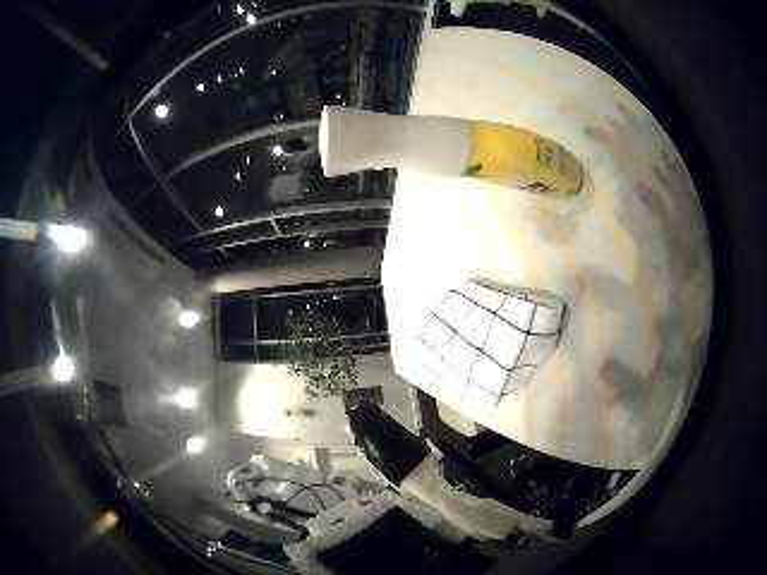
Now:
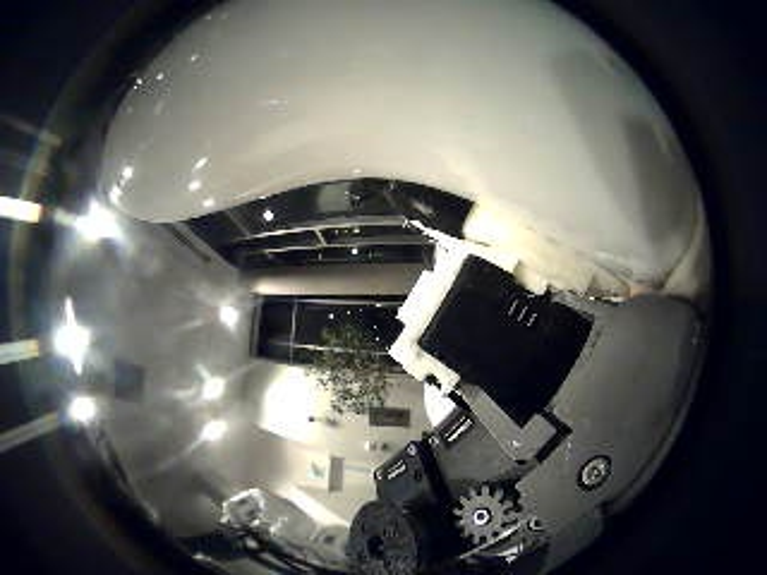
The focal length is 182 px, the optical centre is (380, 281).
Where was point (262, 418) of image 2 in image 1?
[239, 421]
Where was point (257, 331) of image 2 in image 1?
[219, 333]
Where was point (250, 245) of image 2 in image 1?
[204, 242]
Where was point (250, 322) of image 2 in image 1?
[211, 324]
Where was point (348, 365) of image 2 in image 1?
[316, 350]
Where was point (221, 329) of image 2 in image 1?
[185, 334]
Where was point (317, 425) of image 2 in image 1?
[295, 418]
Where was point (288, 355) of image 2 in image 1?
[254, 354]
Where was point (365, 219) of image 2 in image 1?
[320, 206]
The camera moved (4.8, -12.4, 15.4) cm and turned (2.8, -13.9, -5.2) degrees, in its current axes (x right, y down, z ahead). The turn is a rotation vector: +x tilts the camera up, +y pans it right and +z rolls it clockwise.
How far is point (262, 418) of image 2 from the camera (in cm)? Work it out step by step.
Same point in image 1: (239, 421)
Lens distortion: too large to triangulate
Depth ≈ 262.5 cm
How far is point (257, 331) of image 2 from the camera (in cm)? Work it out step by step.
Same point in image 1: (219, 333)
Lens distortion: too large to triangulate
Depth ≈ 353.5 cm
